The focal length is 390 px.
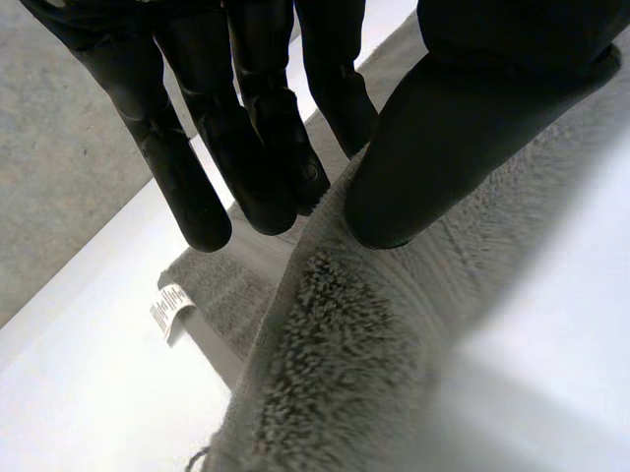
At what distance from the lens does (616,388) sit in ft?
0.602

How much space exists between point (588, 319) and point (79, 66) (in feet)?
2.280

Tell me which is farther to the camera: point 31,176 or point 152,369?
point 31,176

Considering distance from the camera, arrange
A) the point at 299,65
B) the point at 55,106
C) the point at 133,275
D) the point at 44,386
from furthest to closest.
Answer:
the point at 299,65
the point at 55,106
the point at 133,275
the point at 44,386

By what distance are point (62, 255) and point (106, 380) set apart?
0.345m

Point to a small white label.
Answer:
(170, 308)

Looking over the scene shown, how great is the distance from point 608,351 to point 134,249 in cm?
52.4

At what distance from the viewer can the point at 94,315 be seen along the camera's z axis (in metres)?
0.461

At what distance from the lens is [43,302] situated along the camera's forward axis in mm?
569

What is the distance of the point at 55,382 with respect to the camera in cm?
40.9

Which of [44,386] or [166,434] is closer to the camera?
[166,434]

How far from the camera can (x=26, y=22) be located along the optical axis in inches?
20.84

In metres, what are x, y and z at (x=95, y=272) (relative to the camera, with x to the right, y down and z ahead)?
(-0.311, 0.048, 0.542)

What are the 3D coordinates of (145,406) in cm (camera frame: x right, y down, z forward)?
(-14.5, 14.2, 32.5)

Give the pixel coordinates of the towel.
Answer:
[346,374]

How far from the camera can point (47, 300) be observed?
1.864ft

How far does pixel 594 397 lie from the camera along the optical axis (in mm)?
185

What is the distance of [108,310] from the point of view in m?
0.454

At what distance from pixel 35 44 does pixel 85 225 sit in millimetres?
269
